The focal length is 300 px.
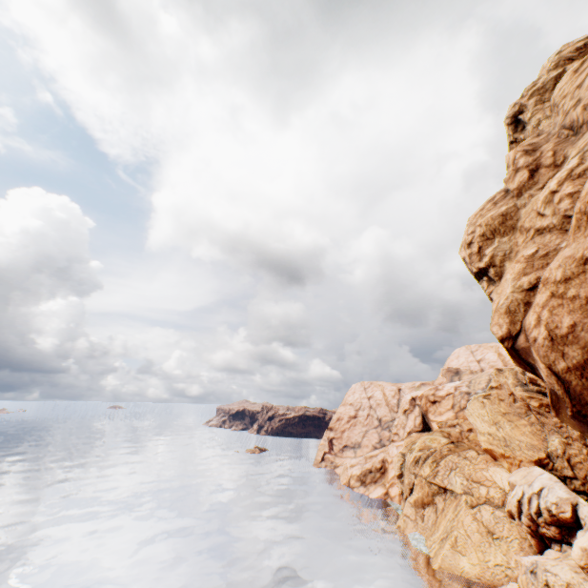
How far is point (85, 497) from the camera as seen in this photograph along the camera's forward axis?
64224 millimetres

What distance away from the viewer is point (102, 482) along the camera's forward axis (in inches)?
2943

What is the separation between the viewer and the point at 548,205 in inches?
347

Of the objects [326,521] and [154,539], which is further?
[326,521]

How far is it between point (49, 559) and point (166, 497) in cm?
2664

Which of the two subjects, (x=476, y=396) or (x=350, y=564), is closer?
(x=350, y=564)

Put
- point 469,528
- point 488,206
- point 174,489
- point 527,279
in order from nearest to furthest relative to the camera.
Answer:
1. point 527,279
2. point 488,206
3. point 469,528
4. point 174,489

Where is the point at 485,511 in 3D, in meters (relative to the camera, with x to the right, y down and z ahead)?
(29.26, 33.25, 46.79)

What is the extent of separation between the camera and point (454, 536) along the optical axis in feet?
149

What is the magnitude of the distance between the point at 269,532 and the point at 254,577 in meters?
13.4

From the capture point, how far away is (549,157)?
10.1 metres

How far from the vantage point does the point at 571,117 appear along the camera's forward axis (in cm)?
1002

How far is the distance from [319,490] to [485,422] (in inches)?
1671

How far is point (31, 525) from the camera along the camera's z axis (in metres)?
51.1

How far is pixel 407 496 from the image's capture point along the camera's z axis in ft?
197

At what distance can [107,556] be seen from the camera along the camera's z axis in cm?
4285

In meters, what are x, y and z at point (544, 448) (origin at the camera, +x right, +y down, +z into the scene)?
(36.04, 22.24, 44.13)

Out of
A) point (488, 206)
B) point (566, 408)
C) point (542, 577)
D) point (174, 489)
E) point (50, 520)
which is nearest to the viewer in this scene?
point (566, 408)

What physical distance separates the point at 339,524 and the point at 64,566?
42.5 metres

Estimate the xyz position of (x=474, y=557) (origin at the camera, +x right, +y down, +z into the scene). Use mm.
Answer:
(25025, 36605, 42533)

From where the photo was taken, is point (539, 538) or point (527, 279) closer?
point (527, 279)

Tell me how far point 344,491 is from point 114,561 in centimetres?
5132

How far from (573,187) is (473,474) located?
61.0 meters
